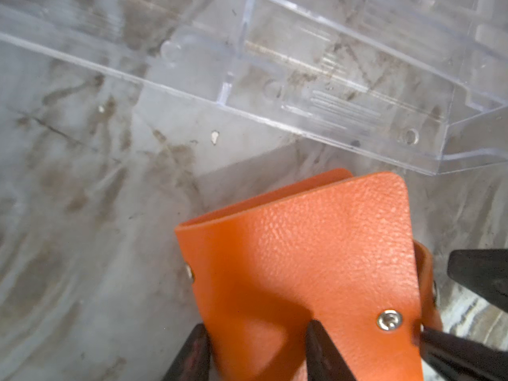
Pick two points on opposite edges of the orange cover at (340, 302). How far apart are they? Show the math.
Actual size ≈ 8.1 cm
Edges: (211, 343), (431, 275)
Size in pixels = √((431 - 211)² + (343 - 275)²) = 230 px
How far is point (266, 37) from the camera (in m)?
0.097
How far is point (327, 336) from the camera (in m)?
0.085
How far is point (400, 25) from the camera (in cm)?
11.1
